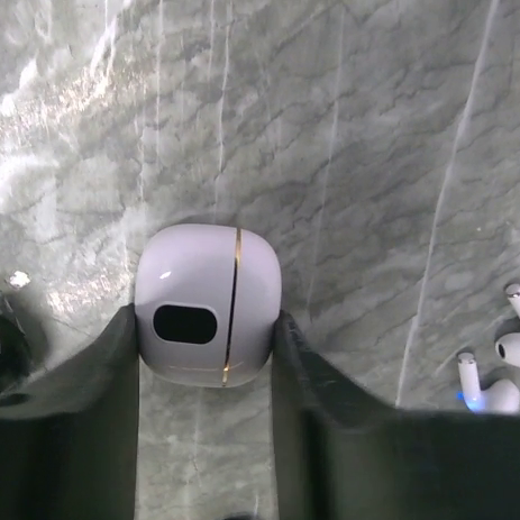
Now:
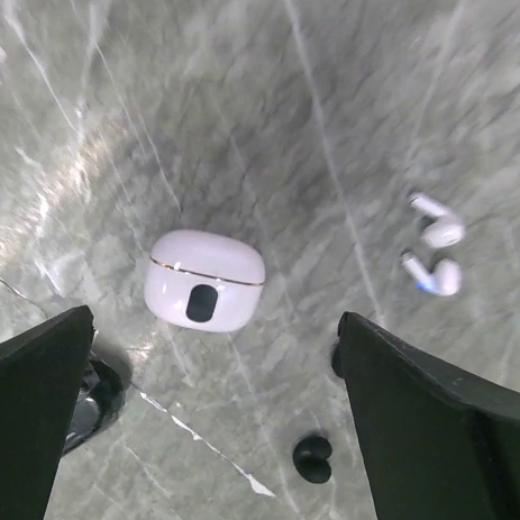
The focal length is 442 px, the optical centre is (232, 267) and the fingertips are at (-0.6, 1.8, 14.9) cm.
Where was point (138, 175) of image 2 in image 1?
[186, 93]
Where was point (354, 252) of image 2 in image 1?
[408, 324]
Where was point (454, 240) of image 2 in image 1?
out of view
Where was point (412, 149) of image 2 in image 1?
out of view
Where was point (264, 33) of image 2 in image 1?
out of view
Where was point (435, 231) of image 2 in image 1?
[518, 344]
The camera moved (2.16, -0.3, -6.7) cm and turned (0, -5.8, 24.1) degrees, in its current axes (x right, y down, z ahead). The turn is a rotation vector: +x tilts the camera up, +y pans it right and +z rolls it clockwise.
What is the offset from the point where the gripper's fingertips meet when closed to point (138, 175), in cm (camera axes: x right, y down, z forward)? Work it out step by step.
In image 1: (186, 93)
Lens distortion: small
With the camera's turn undone = (186, 93) rotated by (0, 5.8, -24.1) degrees = (164, 120)
Disparity in y = 120 - 175 = -55 px
Pixels from centre = 120 - 267 = -147 px
Depth = (focal length · move down - pixels from centre · move ahead) / disparity = (442 · (-0.3) - (-147) · (-6.7)) / (-55) = (-132.6 - 984.9) / (-55) = -1117.5 / (-55) = 20.3 cm
Right of the camera = (x - centre x) · depth / focal length = (138 - 232) · 20.3 / 442 = -4.3 cm
Down from the camera = (y - centre y) · depth / focal length = (175 - 267) · 20.3 / 442 = -4.2 cm
From the fingertips = (right, down, depth) - fingertips = (-4.3, -4.2, 20.3) - (-0.6, 1.8, 14.9) = (-3.7, -6.0, 5.4) cm
Between the fingers? no
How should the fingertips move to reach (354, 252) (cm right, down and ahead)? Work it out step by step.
In image 1: (408, 324)
Lens distortion: small
With the camera's turn undone = (408, 324) rotated by (0, 5.8, -24.1) degrees = (469, 237)
Disparity in x = 469 - 354 = 115 px
Pixels from centre = 469 - 232 = 237 px
Depth = (focal length · move right - pixels from centre · move ahead) / disparity = (442 · 2.16 - 237 · (-6.7)) / 115 = (954.72 - (-1587.9)) / 115 = 2542.62 / 115 = 22.1 cm
Right of the camera = (x - centre x) · depth / focal length = (354 - 232) · 22.1 / 442 = 6.1 cm
Down from the camera = (y - centre y) · depth / focal length = (252 - 267) · 22.1 / 442 = -0.8 cm
From the fingertips = (right, down, depth) - fingertips = (6.1, -0.8, 22.1) - (-0.6, 1.8, 14.9) = (6.7, -2.6, 7.2) cm
Between the fingers? no
